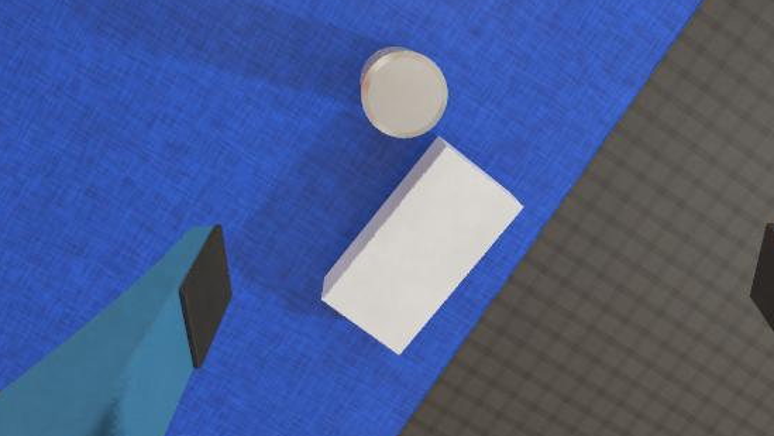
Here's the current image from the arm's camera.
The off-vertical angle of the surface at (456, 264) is 90°.
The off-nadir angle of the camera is 15°.
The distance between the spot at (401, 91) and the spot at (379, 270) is 16.3 centimeters.
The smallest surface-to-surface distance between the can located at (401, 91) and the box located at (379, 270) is 3.0 centimeters.
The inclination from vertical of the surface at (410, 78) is 90°.
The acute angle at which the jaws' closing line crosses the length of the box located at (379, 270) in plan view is 51°.
